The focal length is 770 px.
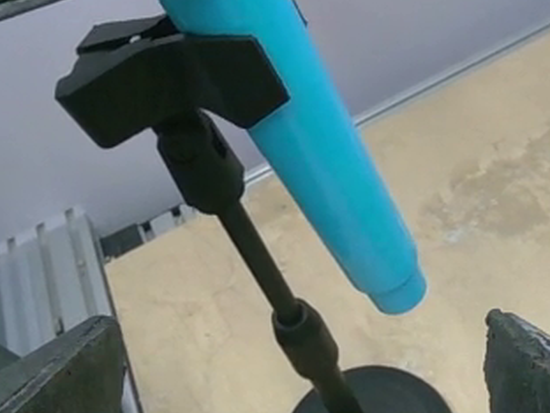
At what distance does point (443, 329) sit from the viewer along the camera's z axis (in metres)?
0.499

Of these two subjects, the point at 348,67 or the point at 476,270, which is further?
the point at 348,67

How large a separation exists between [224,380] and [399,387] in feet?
0.422

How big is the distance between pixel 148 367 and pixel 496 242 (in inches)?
10.51

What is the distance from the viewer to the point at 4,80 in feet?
2.017

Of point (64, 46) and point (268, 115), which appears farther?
point (64, 46)

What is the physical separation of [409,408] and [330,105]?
0.263 m

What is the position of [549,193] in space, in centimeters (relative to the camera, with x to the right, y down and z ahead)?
(19.9, -0.9, 54.7)

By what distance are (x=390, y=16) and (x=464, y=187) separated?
19.5 centimetres

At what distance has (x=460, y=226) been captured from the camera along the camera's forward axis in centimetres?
55.4

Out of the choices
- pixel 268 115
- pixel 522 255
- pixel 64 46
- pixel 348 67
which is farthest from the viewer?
pixel 348 67

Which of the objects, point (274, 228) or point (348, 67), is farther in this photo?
point (348, 67)

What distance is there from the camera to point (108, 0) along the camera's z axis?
0.604m

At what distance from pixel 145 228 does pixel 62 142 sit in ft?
0.359

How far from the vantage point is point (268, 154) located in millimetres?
258

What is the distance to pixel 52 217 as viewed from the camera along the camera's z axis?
0.701 meters

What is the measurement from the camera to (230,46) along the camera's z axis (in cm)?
22.4

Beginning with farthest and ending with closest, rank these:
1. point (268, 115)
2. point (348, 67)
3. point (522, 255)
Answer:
point (348, 67), point (522, 255), point (268, 115)

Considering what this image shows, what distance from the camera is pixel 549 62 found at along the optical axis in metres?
0.645

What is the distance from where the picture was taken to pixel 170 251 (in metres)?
0.643

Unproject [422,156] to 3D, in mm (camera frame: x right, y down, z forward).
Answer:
(119, -40, 617)

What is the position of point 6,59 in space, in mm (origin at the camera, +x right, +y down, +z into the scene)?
(-207, -113, 605)

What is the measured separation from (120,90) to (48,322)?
41.7 cm
